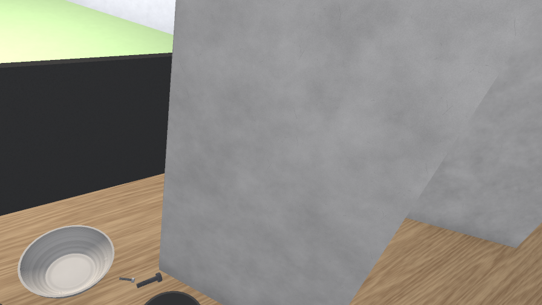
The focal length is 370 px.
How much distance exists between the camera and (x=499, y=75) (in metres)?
0.646

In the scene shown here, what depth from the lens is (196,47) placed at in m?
0.376

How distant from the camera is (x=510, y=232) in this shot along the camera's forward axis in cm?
84.5

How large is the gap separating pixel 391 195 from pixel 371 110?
0.095 meters

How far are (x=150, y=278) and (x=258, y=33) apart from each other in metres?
0.446

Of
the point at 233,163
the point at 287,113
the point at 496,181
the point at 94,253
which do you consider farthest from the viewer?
the point at 496,181

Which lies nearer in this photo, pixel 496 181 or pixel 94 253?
pixel 94 253

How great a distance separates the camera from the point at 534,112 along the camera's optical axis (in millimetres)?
674

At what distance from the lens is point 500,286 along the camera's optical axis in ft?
2.515

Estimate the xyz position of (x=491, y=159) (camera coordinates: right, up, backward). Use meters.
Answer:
(0.449, -0.014, -0.744)

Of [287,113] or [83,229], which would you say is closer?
[287,113]

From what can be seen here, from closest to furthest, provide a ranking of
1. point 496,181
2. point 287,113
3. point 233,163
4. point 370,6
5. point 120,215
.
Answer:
point 370,6 → point 287,113 → point 233,163 → point 120,215 → point 496,181

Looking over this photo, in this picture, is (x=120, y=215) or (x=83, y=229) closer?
(x=83, y=229)

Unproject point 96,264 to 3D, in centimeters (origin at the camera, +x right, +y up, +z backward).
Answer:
(-28.6, -18.3, -59.9)

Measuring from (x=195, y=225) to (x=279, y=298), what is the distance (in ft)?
0.534

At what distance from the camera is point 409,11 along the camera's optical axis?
0.285 m

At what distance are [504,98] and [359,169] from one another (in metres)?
0.463

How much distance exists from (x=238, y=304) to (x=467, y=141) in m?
0.537

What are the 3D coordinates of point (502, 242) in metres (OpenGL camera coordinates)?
(0.549, -0.215, -0.867)

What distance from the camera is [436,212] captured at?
0.845 meters

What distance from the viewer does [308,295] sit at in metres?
0.503

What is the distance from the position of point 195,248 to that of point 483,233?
0.689 m

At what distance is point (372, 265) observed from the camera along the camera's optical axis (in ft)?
1.408
